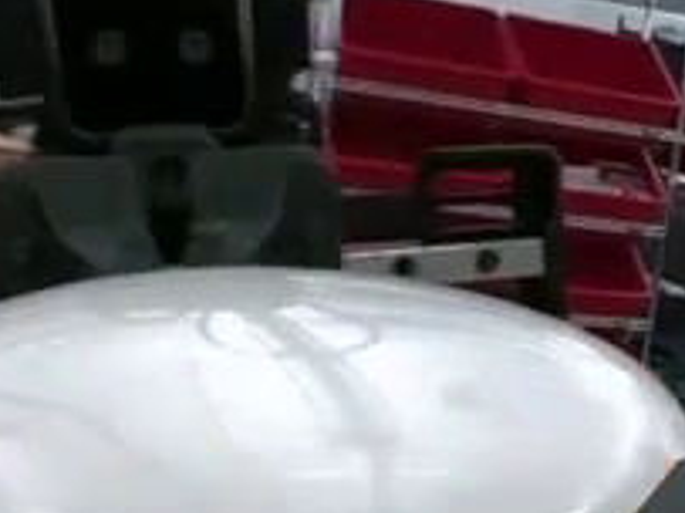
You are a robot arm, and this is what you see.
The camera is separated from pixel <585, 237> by 3.46 m.
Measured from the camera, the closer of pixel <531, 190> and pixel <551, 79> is pixel <531, 190>.
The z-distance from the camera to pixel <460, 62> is 3.50 m.
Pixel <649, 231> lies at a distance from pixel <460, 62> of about 0.81 m.
